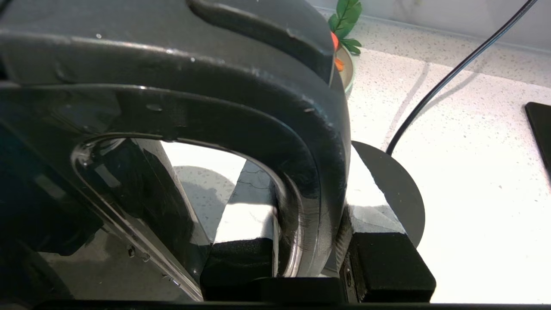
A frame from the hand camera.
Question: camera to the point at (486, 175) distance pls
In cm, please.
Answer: Looks like 31.1 cm.

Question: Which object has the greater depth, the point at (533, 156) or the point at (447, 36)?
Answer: The point at (447, 36) is the farther one.

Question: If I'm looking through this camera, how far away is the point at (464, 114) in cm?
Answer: 37.2 cm from the camera.

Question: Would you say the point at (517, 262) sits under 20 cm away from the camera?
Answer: no

